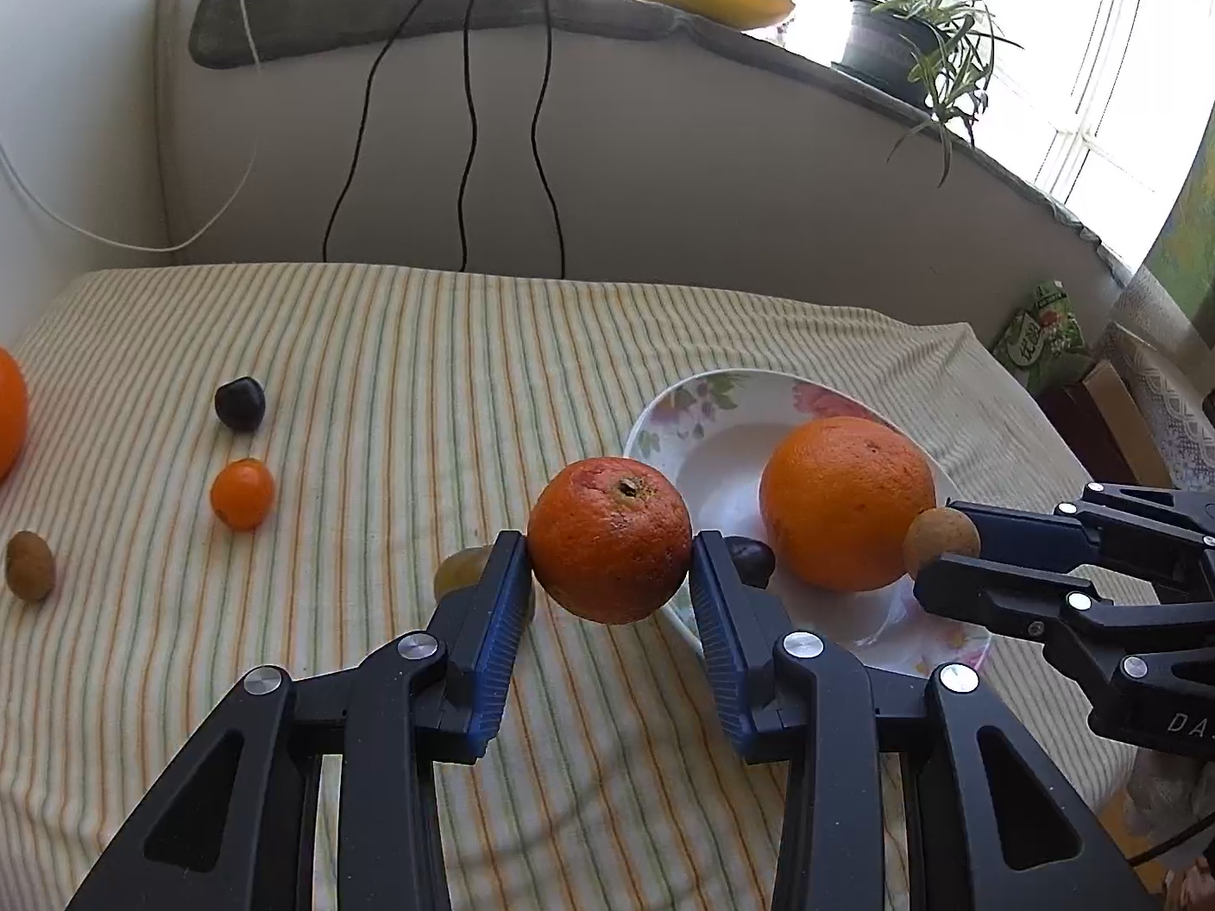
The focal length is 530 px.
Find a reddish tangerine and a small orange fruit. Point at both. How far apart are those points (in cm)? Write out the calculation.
Reddish tangerine: at (610, 539), depth ≈ 9.8 cm
Small orange fruit: at (243, 494), depth ≈ 15.8 cm
Offset across the image ≈ 13.3 cm
Depth offset = 15.8 - 9.8 = 6.0 cm
Total distance = √(offset across the image² + depth offset²) = √(13.3² + 6.0²) = 14.6 cm
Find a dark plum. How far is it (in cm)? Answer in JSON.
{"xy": [239, 401], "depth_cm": 18.7}
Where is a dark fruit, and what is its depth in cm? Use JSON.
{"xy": [751, 556], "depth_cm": 17.9}
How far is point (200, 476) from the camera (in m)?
0.171
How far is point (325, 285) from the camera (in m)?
0.275
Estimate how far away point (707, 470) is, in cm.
22.5
